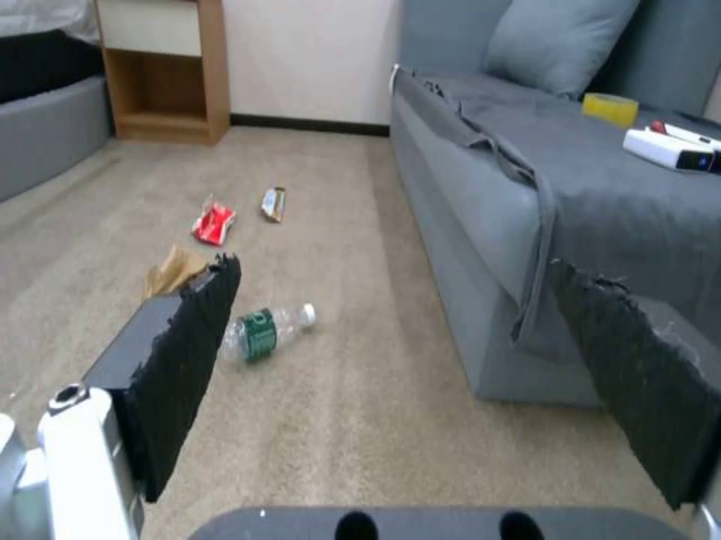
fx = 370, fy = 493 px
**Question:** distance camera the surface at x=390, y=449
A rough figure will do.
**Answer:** Approximately 0.57 meters.

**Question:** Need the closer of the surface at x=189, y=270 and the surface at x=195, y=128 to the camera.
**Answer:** The surface at x=189, y=270.

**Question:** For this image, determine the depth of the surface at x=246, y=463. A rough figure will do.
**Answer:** Approximately 0.53 meters.

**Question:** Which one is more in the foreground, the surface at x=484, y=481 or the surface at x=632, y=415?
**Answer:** The surface at x=632, y=415.

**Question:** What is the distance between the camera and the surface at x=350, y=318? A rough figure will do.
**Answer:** Approximately 0.80 meters.

